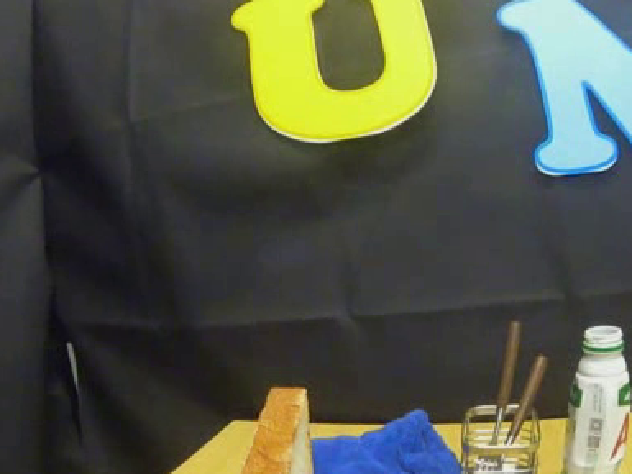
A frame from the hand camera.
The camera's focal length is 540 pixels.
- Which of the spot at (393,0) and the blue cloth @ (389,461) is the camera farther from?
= spot at (393,0)
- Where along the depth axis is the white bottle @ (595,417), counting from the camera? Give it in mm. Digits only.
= 414
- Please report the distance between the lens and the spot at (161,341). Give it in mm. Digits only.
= 840
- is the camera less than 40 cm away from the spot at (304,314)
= no
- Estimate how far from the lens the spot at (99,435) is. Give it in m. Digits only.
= 0.893
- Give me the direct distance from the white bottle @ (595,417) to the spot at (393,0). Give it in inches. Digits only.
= 26.2
